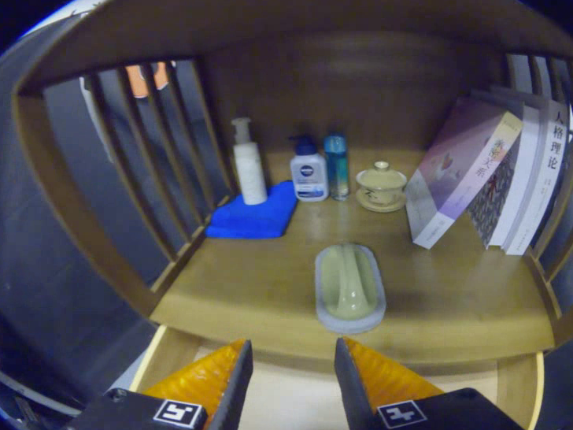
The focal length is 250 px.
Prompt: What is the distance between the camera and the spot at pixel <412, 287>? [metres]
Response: 0.260 metres

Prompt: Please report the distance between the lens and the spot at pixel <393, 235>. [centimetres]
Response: 34.7 centimetres

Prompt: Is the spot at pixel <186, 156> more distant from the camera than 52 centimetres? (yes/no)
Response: no

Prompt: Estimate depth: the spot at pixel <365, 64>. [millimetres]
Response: 315 millimetres

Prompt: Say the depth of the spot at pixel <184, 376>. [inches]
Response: 3.3 inches

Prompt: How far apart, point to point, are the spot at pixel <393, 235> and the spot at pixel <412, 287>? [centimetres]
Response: 10.8 centimetres

